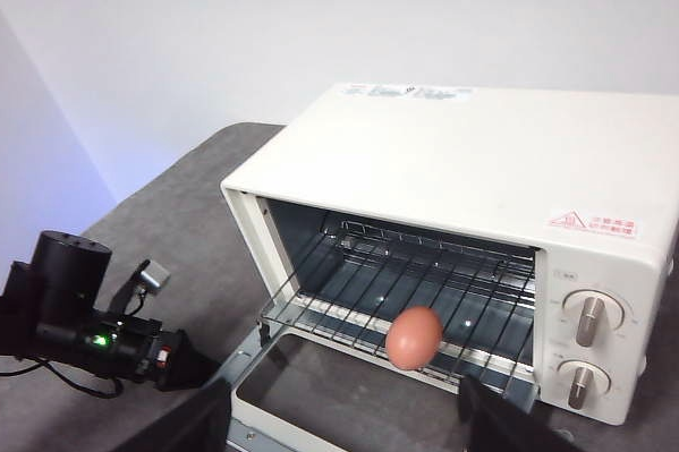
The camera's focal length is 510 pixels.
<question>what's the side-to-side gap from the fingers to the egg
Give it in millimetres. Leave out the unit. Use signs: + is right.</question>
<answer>62</answer>
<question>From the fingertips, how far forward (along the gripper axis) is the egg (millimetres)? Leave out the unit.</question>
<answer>280</answer>
